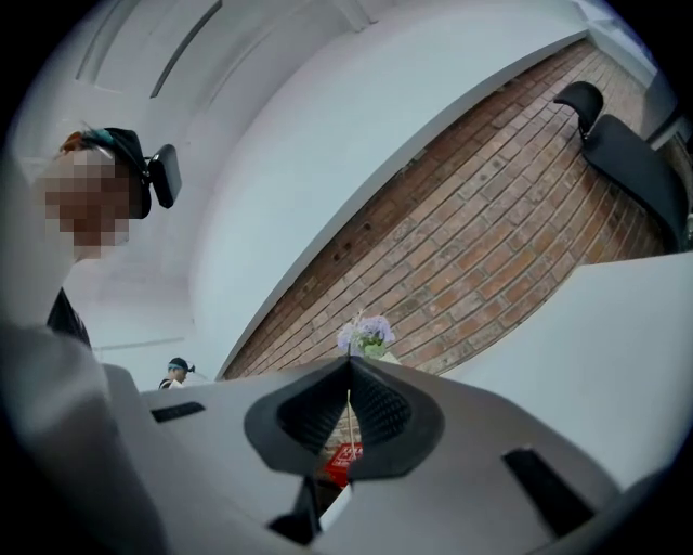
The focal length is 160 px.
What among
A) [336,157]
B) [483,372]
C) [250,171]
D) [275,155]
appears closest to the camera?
[483,372]

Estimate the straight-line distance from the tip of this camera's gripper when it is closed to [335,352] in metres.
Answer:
0.717

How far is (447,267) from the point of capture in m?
0.512

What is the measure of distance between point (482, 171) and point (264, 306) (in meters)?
1.188

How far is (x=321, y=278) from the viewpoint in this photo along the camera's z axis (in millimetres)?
798

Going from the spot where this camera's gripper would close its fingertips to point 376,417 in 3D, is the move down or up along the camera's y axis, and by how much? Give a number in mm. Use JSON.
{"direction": "down", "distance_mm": 26}

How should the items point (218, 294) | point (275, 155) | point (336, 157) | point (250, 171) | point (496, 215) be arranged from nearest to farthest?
1. point (496, 215)
2. point (336, 157)
3. point (275, 155)
4. point (250, 171)
5. point (218, 294)

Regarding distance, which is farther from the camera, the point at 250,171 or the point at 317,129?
the point at 250,171

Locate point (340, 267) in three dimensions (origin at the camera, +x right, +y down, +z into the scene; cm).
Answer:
(-3.5, -4.3, 74.0)

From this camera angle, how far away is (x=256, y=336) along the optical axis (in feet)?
3.751

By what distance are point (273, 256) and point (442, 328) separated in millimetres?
803

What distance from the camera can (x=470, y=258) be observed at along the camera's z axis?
0.472 m

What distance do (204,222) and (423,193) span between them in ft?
7.842

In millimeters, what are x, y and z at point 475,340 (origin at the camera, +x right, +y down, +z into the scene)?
(431, 217, 450)

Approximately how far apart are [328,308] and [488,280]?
0.661 meters

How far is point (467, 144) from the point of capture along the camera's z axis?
0.451m

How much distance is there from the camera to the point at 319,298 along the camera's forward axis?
801mm

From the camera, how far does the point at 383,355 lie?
39.8 cm

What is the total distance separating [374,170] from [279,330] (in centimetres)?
100.0

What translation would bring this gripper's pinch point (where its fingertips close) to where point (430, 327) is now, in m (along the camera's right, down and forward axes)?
(0.301, 0.130, 0.429)

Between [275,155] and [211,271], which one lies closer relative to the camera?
[275,155]

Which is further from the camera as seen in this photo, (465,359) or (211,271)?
(211,271)

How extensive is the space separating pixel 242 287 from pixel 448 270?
3.709 feet

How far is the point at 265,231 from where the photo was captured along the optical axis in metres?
0.815

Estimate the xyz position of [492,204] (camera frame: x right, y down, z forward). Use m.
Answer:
(0.495, -0.249, 0.428)

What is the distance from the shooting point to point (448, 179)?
50.2 cm

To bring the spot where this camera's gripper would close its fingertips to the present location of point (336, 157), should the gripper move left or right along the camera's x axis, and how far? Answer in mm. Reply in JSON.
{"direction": "left", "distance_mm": 43}
